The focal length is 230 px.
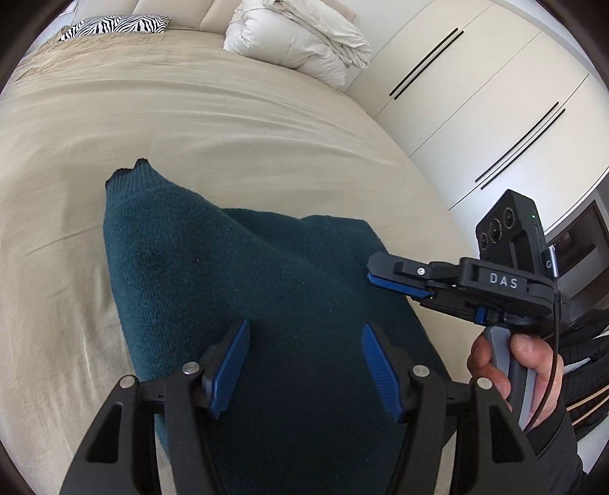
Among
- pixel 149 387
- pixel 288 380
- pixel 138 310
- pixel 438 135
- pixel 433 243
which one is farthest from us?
pixel 438 135

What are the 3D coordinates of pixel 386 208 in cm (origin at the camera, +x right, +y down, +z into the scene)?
(13.8, -9.1, 37.0)

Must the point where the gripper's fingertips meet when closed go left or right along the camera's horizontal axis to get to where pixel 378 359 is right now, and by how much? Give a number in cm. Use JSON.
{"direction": "right", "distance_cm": 3.2}

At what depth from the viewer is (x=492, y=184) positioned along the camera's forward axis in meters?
1.056

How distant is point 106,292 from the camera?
0.101 metres

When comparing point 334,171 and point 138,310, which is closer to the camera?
point 138,310

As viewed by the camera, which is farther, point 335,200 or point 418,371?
point 335,200

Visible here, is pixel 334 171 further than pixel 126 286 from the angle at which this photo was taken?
Yes

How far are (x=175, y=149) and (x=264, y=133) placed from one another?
0.145 metres

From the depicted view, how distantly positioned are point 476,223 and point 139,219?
164.6 centimetres

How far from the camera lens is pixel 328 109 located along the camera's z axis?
56.9cm

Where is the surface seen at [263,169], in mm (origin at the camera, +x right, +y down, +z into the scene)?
(-45, -102, 241)

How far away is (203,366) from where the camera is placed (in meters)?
0.079

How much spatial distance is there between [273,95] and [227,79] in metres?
0.113

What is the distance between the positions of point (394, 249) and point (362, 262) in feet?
0.418

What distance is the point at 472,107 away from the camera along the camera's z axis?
99.9 cm

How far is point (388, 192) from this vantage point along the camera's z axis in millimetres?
418

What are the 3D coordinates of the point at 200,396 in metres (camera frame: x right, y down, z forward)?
(-0.036, 0.047, 0.065)

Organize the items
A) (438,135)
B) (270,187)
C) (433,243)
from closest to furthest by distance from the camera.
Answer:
(270,187) → (433,243) → (438,135)

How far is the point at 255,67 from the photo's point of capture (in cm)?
54.3

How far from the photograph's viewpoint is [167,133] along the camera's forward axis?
192 millimetres

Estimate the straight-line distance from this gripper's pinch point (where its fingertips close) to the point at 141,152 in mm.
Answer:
209

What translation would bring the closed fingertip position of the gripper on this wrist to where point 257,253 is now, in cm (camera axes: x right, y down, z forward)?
(-3.1, -4.1, 2.3)

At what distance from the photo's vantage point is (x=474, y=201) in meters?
1.185

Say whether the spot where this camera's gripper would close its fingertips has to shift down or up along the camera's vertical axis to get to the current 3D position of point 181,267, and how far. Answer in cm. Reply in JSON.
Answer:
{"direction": "up", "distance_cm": 3.2}

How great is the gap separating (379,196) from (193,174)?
1.008ft

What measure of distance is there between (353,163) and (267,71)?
510 mm
